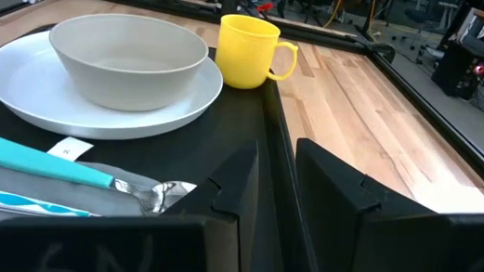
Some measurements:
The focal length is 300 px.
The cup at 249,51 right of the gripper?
No.
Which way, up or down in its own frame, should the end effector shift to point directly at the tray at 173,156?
Down.
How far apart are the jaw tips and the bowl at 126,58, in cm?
Approximately 38.1 centimeters.
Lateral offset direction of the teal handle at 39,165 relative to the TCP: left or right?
Left.
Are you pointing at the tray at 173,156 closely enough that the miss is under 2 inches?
No.
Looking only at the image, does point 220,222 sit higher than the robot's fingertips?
No.
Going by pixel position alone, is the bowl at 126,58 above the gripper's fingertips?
Yes.
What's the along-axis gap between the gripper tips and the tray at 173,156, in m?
Approximately 0.168 meters.
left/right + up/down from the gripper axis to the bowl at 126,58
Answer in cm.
Left 19.3 centimeters, down 3.3 centimeters.
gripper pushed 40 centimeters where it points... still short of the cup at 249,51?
No.
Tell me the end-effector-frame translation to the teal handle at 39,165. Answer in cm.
Left 18.2 centimeters, down 7.3 centimeters, forward 11.0 centimeters.
